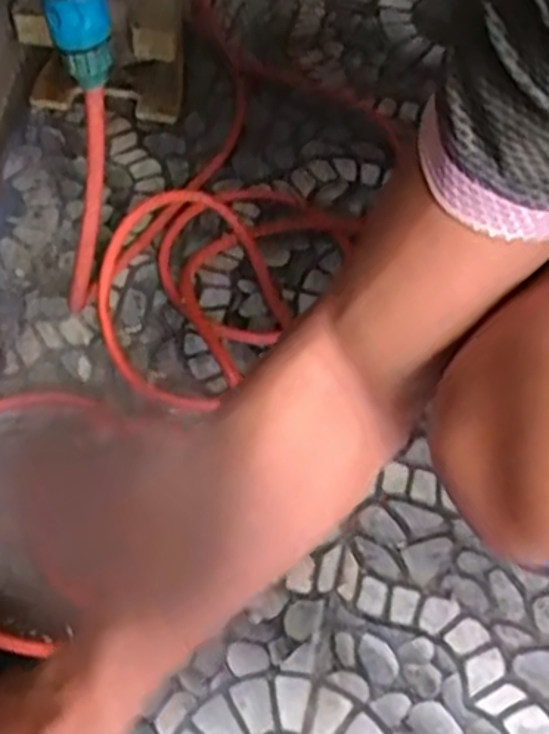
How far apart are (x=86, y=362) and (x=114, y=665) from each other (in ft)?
1.103

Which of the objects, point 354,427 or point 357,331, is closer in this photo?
point 357,331

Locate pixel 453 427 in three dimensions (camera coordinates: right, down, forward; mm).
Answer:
(71, 23, 380)

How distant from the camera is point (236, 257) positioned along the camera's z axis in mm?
807

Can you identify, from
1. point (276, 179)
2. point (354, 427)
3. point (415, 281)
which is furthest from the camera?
point (276, 179)

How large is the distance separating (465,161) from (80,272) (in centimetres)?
31.5

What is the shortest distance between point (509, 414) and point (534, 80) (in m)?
0.121

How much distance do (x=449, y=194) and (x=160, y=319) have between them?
0.450m

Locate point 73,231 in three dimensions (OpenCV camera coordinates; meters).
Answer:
(-0.187, -0.126, 0.809)

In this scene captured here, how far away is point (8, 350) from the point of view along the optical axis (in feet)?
2.455

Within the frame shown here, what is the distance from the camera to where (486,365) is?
0.373 m

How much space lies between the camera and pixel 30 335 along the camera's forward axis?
2.477ft

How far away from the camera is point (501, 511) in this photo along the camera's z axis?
36.4 centimetres

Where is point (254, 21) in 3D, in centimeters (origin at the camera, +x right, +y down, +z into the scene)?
(-2.2, -38.5, 98.2)

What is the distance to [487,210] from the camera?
14.09 inches

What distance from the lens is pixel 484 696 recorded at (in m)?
0.651

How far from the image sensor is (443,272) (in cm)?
38.5

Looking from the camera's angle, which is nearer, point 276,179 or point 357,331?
point 357,331

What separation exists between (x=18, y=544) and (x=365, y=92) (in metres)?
0.572

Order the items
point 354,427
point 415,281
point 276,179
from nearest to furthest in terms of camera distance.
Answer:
1. point 415,281
2. point 354,427
3. point 276,179

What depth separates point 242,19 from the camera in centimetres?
98.2

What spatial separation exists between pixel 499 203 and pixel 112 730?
1.044ft
